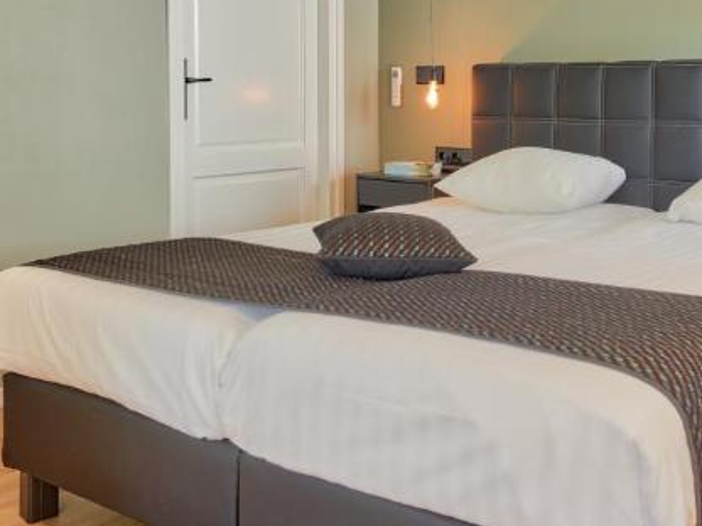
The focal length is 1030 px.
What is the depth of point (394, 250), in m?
2.40
